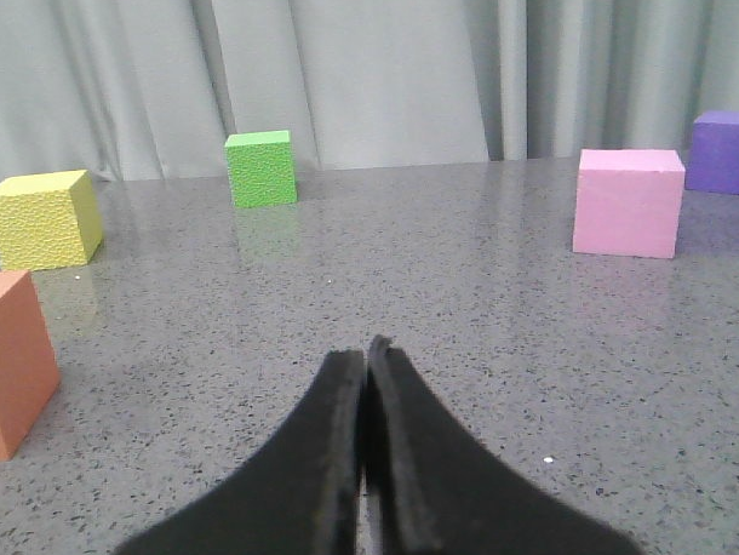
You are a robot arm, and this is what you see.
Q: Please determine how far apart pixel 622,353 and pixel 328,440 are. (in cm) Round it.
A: 25
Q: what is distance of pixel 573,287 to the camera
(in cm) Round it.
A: 36
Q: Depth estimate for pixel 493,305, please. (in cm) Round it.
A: 35
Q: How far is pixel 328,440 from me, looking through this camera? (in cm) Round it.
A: 8
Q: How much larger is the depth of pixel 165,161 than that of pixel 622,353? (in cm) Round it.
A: 39
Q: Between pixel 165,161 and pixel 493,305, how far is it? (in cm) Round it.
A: 48
